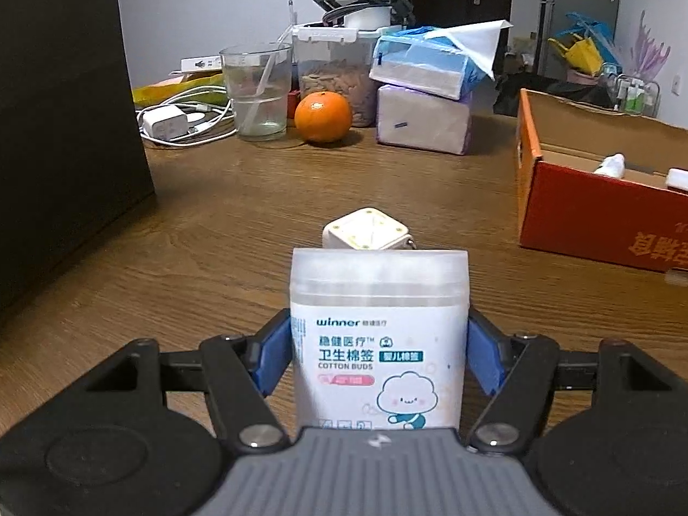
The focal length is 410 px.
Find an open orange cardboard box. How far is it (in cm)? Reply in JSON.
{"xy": [627, 214], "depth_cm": 24.8}
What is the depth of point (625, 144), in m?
0.43
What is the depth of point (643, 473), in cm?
4.2
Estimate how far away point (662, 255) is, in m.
0.26
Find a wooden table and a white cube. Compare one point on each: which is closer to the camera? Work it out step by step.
Wooden table: pixel (220, 214), depth ≈ 31.9 cm
White cube: pixel (365, 230), depth ≈ 24.7 cm
Comparison: 24.7 < 31.9
Closer to the camera: white cube
